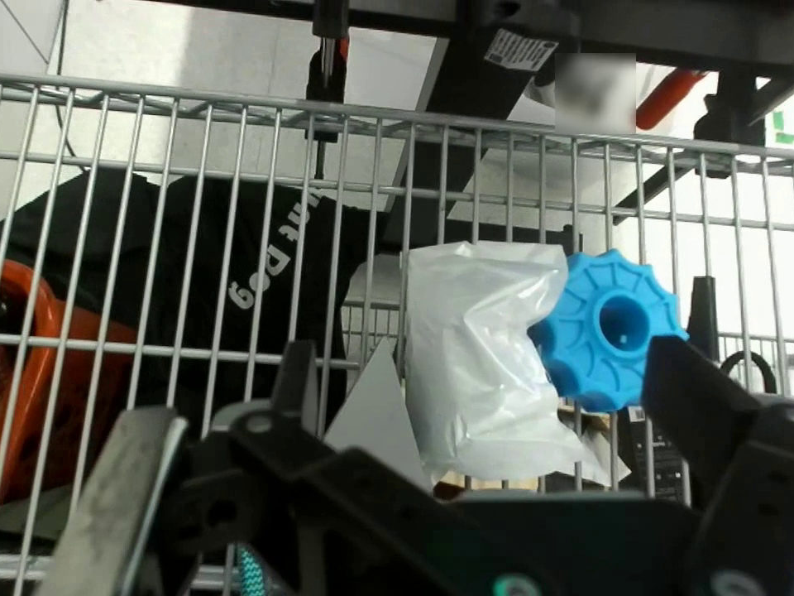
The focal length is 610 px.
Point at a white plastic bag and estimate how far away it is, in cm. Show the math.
Location: (485, 286)
Edge pixels: (478, 243), (500, 478)
Apparent size = √((500 - 478)² + (478 - 243)²) = 236 px
Physical size ≈ 11.6 cm
Distance = focal length × physical size / apparent size = 610 × 11.6 / 236 = 30.0 cm
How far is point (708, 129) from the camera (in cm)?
39.1
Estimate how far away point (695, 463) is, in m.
0.136
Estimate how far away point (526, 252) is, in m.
0.290
